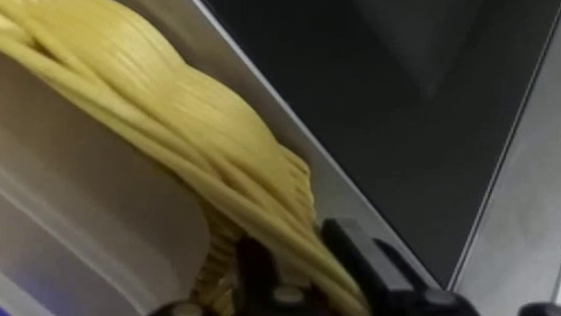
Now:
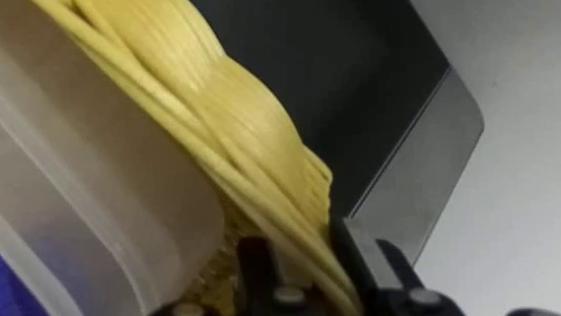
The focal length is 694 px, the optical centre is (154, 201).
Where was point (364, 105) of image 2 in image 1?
[503, 6]
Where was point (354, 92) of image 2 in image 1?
out of view
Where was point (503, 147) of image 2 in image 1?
out of view
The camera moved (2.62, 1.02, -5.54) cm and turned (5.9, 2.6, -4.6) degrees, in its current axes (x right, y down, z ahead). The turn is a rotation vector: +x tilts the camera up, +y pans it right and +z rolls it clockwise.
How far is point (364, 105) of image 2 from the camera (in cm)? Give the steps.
In image 1: (503, 6)
Lens distortion: small
Without the rotation = (503, 6) rotated by (-5.9, -2.6, 4.6) degrees = (469, 110)
Shift in x = 469 - 364 = 105 px
Pixels from centre = 469 - 154 = 315 px
Depth = (focal length * move right - pixels from centre * move ahead) / shift = (694 * 2.62 - 315 * (-5.54)) / 105 = (1818.28 - (-1745.1)) / 105 = 3563.38 / 105 = 33.9 cm
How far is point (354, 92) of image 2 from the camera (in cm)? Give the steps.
In image 1: out of view, so can't triangulate
Estimated depth: about 33.6 cm
